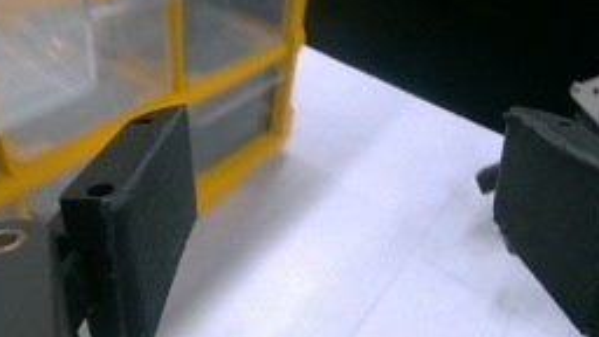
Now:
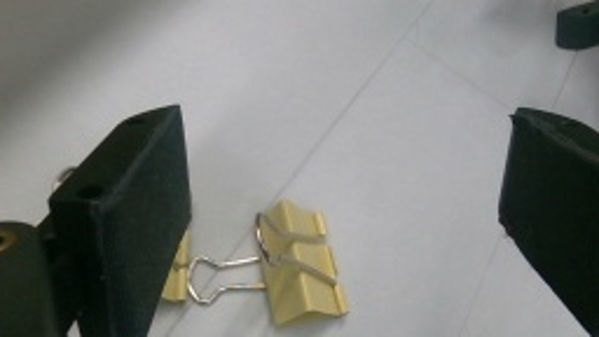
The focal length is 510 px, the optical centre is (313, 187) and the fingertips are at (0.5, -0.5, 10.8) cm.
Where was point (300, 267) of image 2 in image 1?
out of view
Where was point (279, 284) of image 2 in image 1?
out of view
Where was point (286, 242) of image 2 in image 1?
out of view
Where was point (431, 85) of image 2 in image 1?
[431, 284]
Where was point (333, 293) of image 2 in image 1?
out of view
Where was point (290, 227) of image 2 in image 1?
out of view
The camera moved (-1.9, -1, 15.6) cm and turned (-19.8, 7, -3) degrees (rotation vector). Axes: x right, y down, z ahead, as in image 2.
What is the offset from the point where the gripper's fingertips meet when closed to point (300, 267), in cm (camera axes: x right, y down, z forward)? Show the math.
Match in image 1: out of view, so can't triangulate
Depth by eye ~ 17.6 cm
Right of the camera = (x - centre x) * depth / focal length = (300 - 313) * 17.6 / 510 = -0.4 cm
Down from the camera = (y - centre y) * depth / focal length = (267 - 187) * 17.6 / 510 = 2.8 cm
Offset = (right, down, depth) - fingertips = (-0.4, 2.8, 17.6) - (0.5, -0.5, 10.8) = (-0.9, 3.3, 6.8) cm
Between the fingers? no
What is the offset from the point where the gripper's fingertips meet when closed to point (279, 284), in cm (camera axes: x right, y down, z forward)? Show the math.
Match in image 1: out of view, so can't triangulate
Depth by eye ~ 18.2 cm
Right of the camera = (x - centre x) * depth / focal length = (279 - 313) * 18.2 / 510 = -1.2 cm
Down from the camera = (y - centre y) * depth / focal length = (284 - 187) * 18.2 / 510 = 3.5 cm
Offset = (right, down, depth) - fingertips = (-1.2, 3.5, 18.2) - (0.5, -0.5, 10.8) = (-1.7, 4.0, 7.4) cm
Between the fingers? no
